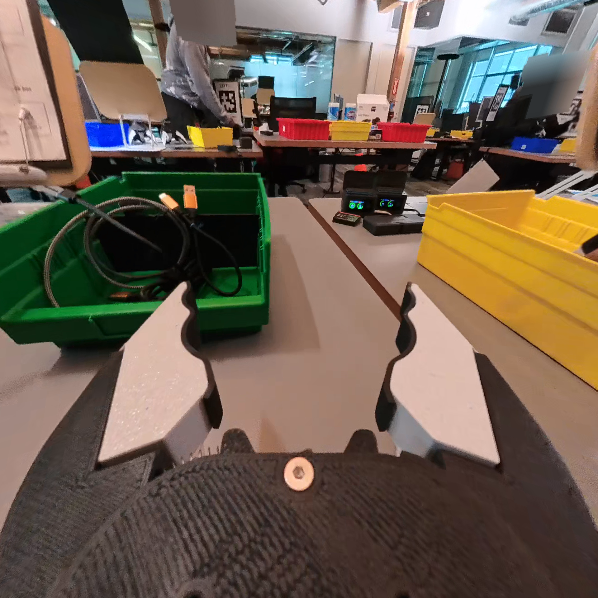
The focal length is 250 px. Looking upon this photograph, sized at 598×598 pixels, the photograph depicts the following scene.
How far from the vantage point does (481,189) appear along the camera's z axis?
2604mm

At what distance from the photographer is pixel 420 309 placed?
103 millimetres

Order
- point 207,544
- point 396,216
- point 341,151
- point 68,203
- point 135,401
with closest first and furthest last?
point 207,544
point 135,401
point 68,203
point 396,216
point 341,151

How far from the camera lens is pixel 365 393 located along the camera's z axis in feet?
0.684

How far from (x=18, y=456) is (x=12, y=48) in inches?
21.50

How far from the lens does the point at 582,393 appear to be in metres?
0.219

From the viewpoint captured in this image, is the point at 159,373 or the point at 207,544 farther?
the point at 159,373

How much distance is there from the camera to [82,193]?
0.964 feet

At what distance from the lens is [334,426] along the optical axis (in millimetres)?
185

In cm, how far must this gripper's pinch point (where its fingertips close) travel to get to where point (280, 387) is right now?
10.7

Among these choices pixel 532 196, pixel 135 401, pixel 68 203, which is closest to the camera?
pixel 135 401

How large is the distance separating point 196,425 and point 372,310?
25.9 cm

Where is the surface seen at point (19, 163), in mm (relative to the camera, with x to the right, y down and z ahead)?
(-415, -201, 372)

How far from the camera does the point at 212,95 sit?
72.59 inches

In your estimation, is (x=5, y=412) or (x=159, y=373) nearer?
(x=159, y=373)

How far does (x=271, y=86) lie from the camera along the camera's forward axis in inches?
176.00

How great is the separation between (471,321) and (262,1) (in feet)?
24.280

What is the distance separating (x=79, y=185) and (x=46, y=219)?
2.540 ft

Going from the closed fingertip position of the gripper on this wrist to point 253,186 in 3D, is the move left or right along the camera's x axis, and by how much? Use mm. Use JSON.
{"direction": "left", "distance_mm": 76}

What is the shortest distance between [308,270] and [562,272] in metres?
0.266

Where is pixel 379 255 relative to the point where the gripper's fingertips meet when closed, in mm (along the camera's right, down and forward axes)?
(137, -59, 275)

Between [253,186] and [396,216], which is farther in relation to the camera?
[396,216]

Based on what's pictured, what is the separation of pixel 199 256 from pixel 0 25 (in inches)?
17.62

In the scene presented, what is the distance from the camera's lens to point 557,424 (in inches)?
7.64

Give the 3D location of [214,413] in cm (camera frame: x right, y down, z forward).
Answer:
(-2.5, 3.4, 7.5)

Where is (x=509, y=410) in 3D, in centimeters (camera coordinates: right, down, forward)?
(5.5, 2.9, 6.5)

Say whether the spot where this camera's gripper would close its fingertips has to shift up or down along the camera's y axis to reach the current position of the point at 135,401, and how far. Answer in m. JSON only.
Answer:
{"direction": "down", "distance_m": 0.042}
